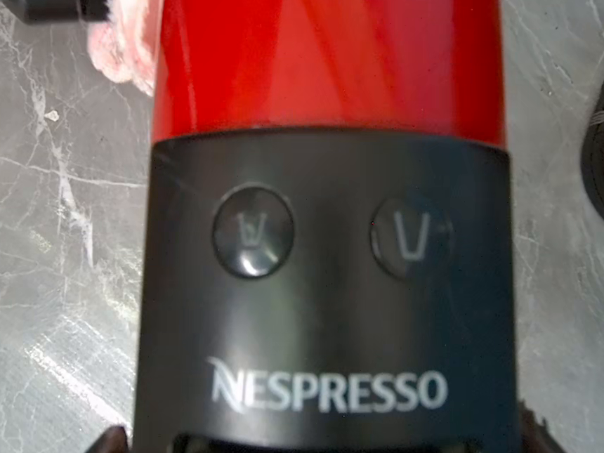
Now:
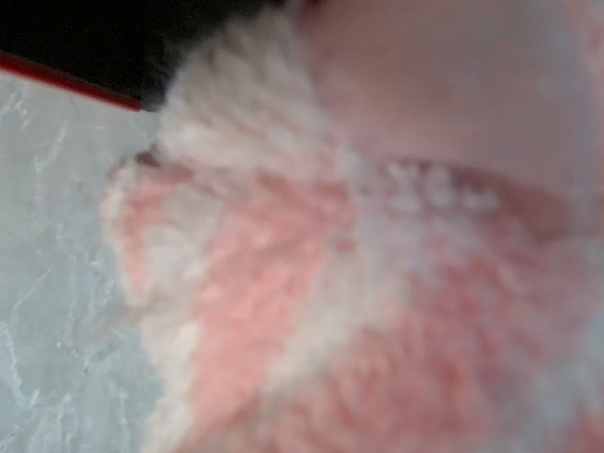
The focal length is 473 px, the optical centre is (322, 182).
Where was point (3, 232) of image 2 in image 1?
[41, 403]
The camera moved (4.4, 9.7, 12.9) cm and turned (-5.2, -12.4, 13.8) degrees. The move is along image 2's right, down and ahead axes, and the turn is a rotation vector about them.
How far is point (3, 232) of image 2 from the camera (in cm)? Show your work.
In image 1: (41, 403)
Lens distortion: small, but non-square pixels can throw off triangulation
Depth ≈ 16.2 cm
